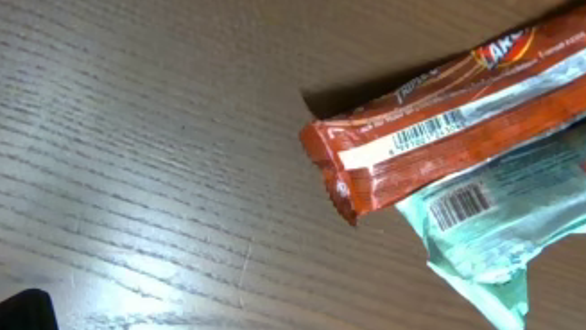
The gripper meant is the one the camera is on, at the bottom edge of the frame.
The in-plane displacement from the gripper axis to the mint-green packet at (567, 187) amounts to 10.0 cm right and 6.1 cm down.
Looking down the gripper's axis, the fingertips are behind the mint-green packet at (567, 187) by 13.6 cm.
